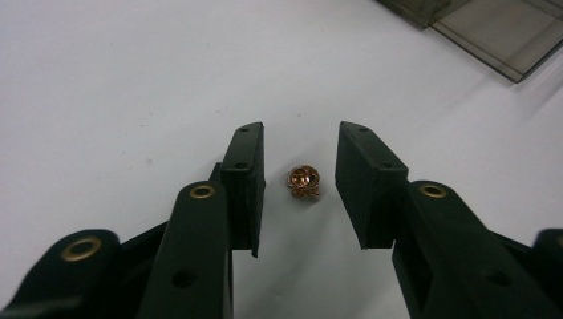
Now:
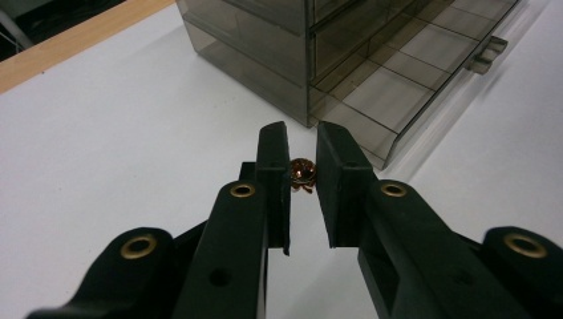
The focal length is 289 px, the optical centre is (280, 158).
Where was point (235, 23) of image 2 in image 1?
out of view
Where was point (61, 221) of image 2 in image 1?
[115, 78]
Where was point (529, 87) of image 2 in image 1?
out of view
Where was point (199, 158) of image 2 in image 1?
[288, 40]
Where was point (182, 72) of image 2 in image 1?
out of view
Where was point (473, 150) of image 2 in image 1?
out of view
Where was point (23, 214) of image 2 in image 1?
[66, 64]
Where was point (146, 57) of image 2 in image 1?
out of view
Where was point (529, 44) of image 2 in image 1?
out of view
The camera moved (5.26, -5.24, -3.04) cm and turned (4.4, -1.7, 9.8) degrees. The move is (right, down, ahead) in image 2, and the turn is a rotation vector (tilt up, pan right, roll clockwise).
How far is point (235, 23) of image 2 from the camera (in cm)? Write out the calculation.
Same point in image 1: out of view, so can't triangulate
Depth ≈ 17.4 cm
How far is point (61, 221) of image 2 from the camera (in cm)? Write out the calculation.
Same point in image 1: (115, 78)
Lens distortion: small
Corrected for the turn = (115, 78) rotated by (-4.4, 1.7, -9.8) degrees = (119, 130)
Shift in y = 130 - 221 = -91 px
Pixels from centre = 130 - 158 = -28 px
Depth = (focal length * move down - pixels from centre * move ahead) / shift = (289 * (-5.24) - (-28) * (-3.04)) / (-91) = (-1514.36 - 85.12) / (-91) = -1599.48 / (-91) = 17.6 cm
